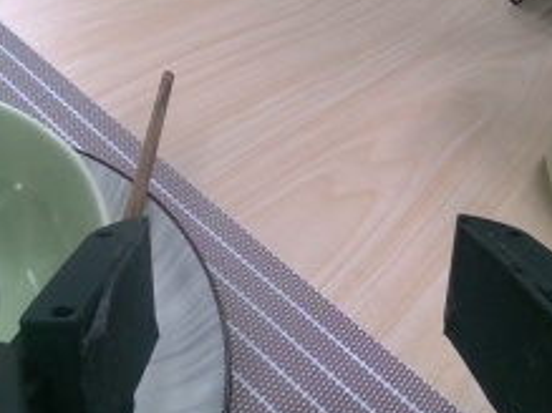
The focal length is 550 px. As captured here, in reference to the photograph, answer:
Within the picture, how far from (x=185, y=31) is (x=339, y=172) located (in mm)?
133

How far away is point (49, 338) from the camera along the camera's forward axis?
0.066m

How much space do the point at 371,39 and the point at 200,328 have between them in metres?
0.263

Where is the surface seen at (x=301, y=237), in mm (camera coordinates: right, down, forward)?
(11, 14, 239)

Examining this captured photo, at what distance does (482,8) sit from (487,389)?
411 mm

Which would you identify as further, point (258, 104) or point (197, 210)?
point (258, 104)

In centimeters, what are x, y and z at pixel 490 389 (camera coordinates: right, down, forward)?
(3.4, 3.0, 8.9)

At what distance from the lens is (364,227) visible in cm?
25.1

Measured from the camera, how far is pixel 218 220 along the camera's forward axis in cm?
23.4

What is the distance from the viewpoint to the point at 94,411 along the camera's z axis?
70 millimetres

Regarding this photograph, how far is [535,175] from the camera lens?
1.007 feet

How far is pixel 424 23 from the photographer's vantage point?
1.305 ft

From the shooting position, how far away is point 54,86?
0.267 meters

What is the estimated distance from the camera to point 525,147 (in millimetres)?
322

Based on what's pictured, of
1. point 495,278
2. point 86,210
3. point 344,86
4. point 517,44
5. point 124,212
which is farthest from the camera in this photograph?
point 517,44

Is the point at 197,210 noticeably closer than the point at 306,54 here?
Yes

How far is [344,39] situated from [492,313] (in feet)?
0.980
